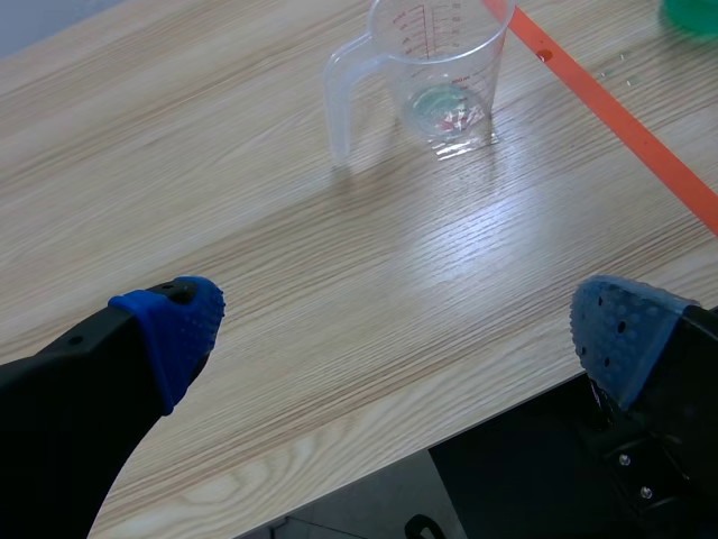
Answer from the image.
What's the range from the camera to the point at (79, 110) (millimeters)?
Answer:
Somewhere near 440 mm.
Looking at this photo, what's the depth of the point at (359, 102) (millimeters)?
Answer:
I'd say 367 mm.
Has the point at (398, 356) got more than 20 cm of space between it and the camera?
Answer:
Yes
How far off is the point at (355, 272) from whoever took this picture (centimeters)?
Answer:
30.3 cm or so.
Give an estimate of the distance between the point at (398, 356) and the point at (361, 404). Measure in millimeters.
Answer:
The distance is about 37 mm.
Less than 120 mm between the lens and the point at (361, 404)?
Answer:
No
